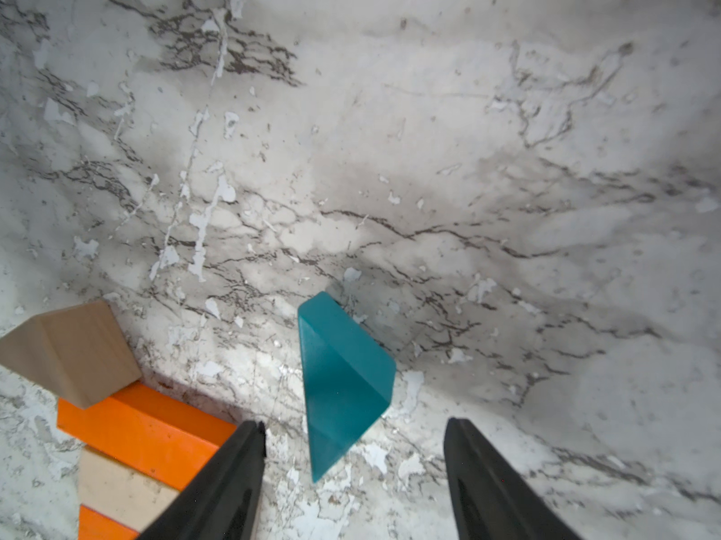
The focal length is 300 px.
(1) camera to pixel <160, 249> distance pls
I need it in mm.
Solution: It's 132mm away.
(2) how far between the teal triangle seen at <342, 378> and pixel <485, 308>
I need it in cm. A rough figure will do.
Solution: I get 6cm.
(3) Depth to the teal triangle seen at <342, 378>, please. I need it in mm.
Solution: It's roughly 91mm from the lens.
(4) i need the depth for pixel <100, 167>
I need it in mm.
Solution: 132mm from the camera.
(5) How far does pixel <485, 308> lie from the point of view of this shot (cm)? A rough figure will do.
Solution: It's roughly 11cm from the lens.
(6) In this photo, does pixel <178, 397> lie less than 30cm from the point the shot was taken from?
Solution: yep
